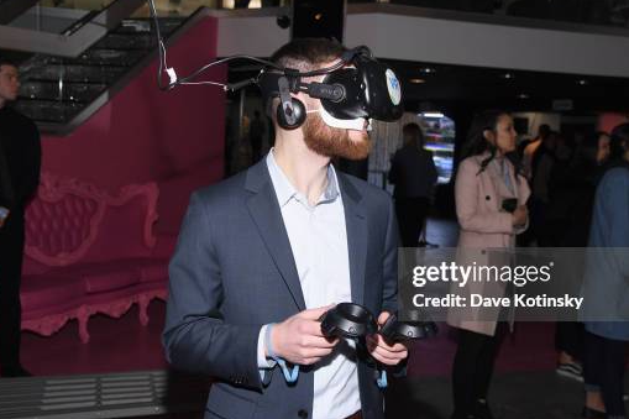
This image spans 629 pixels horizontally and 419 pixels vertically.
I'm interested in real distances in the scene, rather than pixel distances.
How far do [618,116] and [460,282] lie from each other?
11467 mm

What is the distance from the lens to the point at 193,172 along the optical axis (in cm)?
788

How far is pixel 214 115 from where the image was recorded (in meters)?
8.02

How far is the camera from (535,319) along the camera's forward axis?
602 centimetres

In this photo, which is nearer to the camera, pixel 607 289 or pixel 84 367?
pixel 607 289

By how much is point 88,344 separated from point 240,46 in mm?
4525

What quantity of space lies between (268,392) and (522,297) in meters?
4.79

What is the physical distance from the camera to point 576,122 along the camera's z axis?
1442 cm

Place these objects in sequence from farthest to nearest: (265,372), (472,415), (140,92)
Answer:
(140,92) → (472,415) → (265,372)

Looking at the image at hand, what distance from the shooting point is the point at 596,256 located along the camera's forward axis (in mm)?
3394

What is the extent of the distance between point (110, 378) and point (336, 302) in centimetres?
170

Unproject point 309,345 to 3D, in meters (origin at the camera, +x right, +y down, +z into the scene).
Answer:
(-0.01, 0.27, 1.28)

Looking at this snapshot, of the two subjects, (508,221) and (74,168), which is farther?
(74,168)

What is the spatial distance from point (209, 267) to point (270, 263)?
0.14 meters

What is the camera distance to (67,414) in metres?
2.53

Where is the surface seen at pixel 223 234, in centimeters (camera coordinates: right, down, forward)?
(-21, 6, 150)

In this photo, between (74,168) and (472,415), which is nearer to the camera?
(472,415)

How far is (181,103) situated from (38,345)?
3542 millimetres

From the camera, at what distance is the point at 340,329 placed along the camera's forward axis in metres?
1.20

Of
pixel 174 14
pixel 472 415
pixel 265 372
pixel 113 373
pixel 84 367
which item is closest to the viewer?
pixel 265 372

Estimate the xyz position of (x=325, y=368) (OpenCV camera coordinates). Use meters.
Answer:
(0.03, 0.39, 1.58)

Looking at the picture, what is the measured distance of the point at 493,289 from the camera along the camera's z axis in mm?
3342

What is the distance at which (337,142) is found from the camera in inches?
59.8
